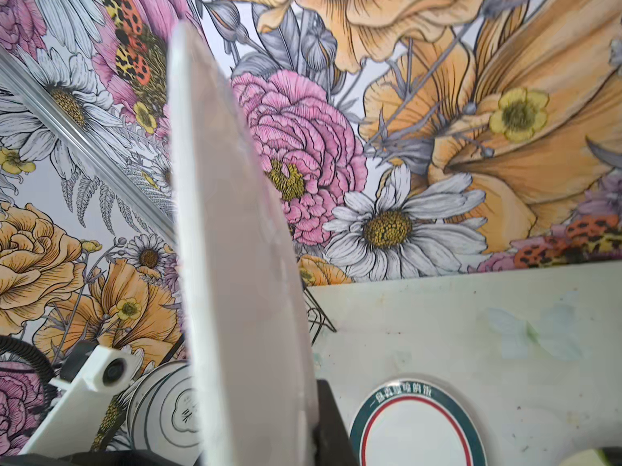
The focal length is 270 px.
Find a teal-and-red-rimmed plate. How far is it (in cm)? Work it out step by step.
Position in the image: (411, 429)
Edge pixels: (352, 423), (473, 423)
Size in the image = 473 - 352 = 121 px
Real size ≈ 16.9 cm
Distance = focal length * real size / size in the image = 270 * 16.9 / 121 = 37.7 cm
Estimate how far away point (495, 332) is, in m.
0.413
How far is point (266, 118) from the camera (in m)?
0.484
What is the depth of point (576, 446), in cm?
29.1
